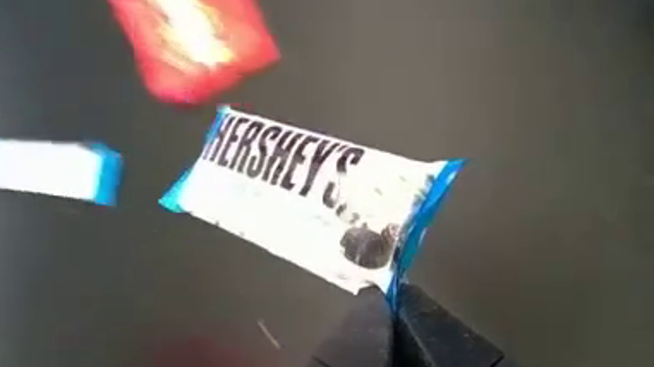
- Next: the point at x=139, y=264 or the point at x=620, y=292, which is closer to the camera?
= point at x=620, y=292
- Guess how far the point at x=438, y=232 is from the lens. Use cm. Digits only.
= 28.8
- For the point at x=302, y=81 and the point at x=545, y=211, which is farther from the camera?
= point at x=302, y=81
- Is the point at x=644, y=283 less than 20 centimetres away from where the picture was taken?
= no
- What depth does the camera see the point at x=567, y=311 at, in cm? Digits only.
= 26.4
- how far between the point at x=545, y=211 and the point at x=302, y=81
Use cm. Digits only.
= 15.1
